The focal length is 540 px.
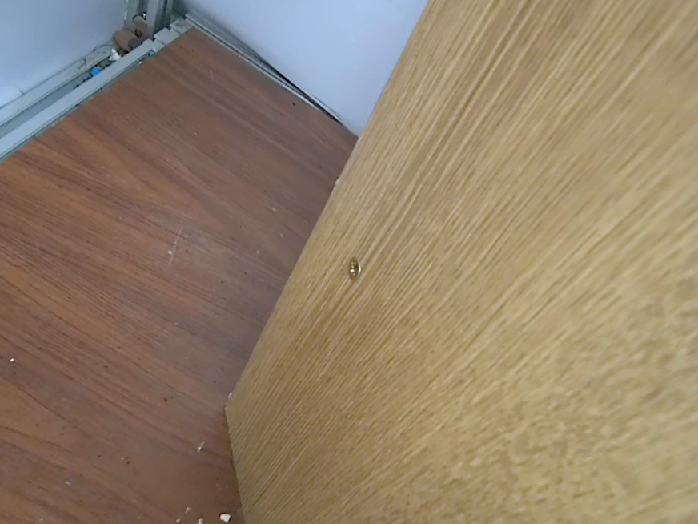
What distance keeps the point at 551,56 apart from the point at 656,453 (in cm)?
8.1

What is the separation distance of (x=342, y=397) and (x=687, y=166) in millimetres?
135

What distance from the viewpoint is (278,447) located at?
24.7 centimetres

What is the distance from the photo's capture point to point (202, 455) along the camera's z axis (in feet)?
0.971

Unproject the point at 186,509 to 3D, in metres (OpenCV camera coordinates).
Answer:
(-0.085, 0.122, 0.274)

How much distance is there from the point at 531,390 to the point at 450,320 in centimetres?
3.3

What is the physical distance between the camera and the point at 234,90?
1.709ft

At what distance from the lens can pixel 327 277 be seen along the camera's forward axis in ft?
0.696

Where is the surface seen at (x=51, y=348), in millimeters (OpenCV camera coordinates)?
(-164, 47, 302)

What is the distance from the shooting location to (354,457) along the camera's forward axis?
0.186m

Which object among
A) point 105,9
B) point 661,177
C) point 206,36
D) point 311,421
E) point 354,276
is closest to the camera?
point 661,177

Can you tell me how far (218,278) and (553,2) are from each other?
0.977ft

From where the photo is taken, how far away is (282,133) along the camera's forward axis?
513 millimetres

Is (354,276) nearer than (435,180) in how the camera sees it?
No

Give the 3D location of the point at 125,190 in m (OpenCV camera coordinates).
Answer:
(-0.156, -0.044, 0.397)

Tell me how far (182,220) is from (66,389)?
147 mm

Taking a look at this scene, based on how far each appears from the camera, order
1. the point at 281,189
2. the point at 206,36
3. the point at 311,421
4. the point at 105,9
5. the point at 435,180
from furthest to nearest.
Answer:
the point at 206,36, the point at 105,9, the point at 281,189, the point at 311,421, the point at 435,180

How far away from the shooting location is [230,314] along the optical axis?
1.206ft

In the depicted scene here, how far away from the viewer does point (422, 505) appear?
0.150m

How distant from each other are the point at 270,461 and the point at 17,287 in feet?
0.593

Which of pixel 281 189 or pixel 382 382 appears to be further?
pixel 281 189

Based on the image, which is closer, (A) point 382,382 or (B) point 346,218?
(A) point 382,382

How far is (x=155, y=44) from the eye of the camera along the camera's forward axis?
0.519 m
